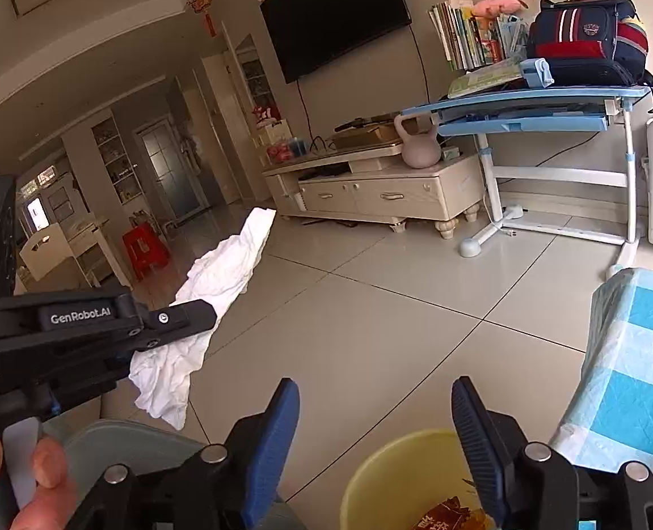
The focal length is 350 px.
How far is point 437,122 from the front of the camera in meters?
1.051

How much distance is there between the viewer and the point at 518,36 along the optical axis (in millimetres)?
925

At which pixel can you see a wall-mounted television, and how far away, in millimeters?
(335,5), 1550 millimeters

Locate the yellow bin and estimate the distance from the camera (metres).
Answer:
(375,497), 0.386 metres

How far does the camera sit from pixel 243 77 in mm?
2955

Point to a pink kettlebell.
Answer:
(418, 146)

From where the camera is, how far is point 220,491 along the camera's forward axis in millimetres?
68

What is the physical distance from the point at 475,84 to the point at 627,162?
54.8 centimetres

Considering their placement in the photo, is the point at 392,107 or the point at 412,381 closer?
the point at 412,381

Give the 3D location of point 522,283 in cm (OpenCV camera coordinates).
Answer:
(60.8, 4.9, 96.8)

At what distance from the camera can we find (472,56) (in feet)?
3.504

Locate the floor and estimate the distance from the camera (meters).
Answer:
(404, 317), 1.060 meters

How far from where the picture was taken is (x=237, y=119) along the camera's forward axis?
3772 mm

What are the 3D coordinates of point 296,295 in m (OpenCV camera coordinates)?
(-0.127, 0.127, 1.487)

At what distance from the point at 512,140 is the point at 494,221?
371 millimetres

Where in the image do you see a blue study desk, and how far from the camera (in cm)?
[539,107], 81.0 cm

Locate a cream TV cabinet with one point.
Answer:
(375, 192)

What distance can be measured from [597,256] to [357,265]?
97.2 centimetres

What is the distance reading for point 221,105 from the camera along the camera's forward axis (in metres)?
3.671

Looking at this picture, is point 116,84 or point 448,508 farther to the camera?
point 116,84

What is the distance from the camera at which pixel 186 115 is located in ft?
14.349

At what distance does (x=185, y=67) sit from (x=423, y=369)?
4.885 metres

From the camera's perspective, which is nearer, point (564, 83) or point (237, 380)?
point (564, 83)
